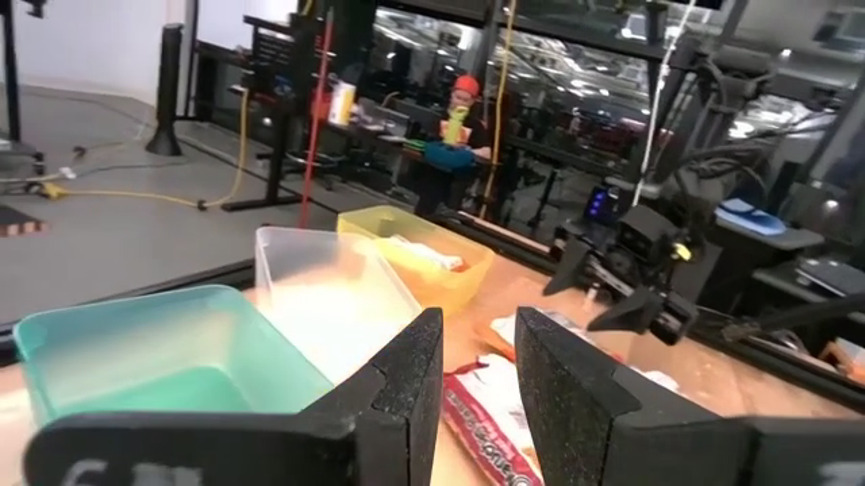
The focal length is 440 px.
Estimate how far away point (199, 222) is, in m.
2.450
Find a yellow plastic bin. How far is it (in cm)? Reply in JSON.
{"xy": [442, 288], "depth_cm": 51.8}
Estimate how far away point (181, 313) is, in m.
0.320
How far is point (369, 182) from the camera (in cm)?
365.6
